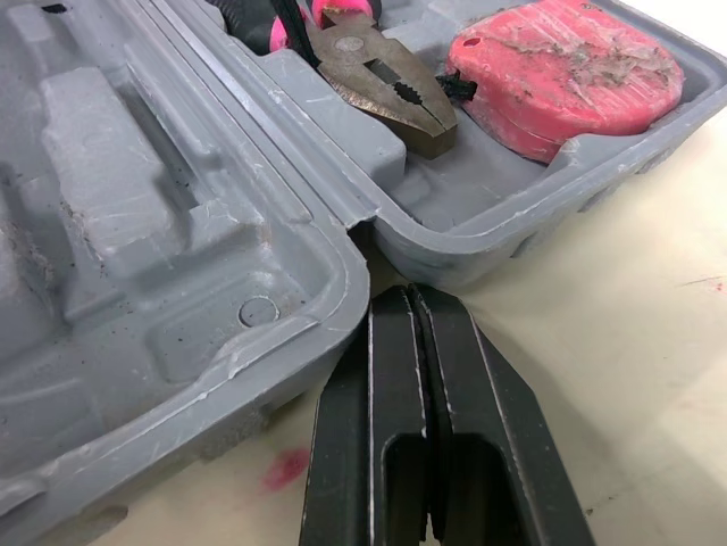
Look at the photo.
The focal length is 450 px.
* **lens-to-pixel <478, 314> distance:** 98 millimetres.
* **greater camera distance (pixel <356, 166>, pixel <192, 407>):** Pixel <356, 166>.
* **proximity winner pixel <281, 54> vs pixel <341, 296>:** Pixel <341, 296>.
* **camera range to pixel <262, 271>:** 93 millimetres.
* **camera range to pixel <466, 51>:** 123 millimetres.
